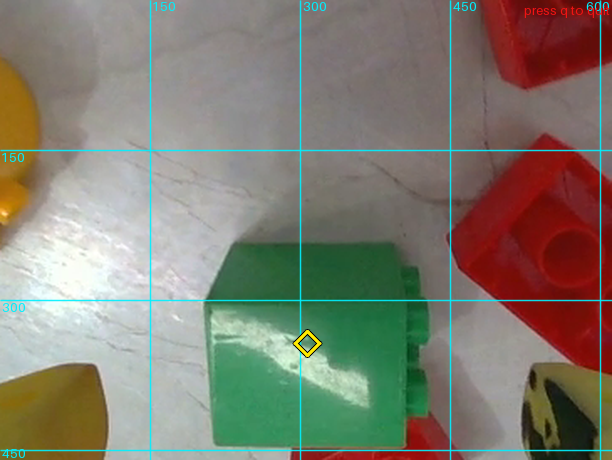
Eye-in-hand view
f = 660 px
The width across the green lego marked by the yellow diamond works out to 39 mm.
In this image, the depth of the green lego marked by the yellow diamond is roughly 124 mm.
